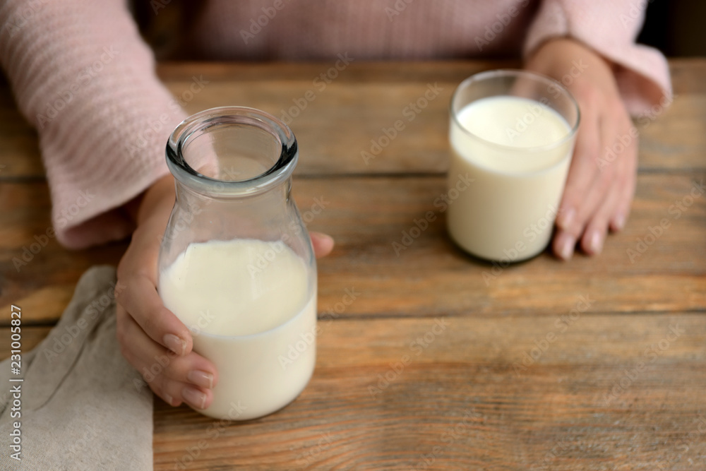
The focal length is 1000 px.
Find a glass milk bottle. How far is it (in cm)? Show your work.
Location: (241, 259)
Opposite edges: (222, 109), (260, 416)
Apparent size = sqrt((260 - 222)**2 + (416 - 109)**2) = 309 px
Actual size ~ 15.0 cm
Distance = focal length * actual size / apparent size = 1000 * 15.0 / 309 = 48.5 cm
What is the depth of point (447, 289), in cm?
60.7
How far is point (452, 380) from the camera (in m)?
0.552
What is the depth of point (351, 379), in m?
0.552
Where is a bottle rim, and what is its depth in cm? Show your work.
Location: (231, 118)
Opposite edges: (166, 152), (297, 151)
Apparent size = sqrt((297 - 166)**2 + (152 - 151)**2) = 131 px
Actual size ~ 6.0 cm
Distance = focal length * actual size / apparent size = 1000 * 6.0 / 131 = 45.8 cm
